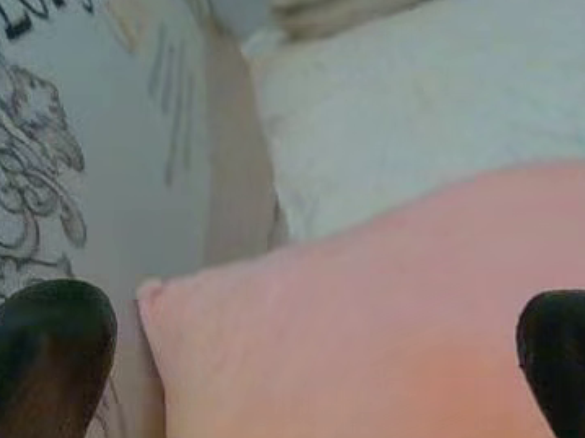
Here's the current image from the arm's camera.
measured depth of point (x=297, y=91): 91.0 cm
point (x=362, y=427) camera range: 18.5 cm
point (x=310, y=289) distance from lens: 26.4 cm
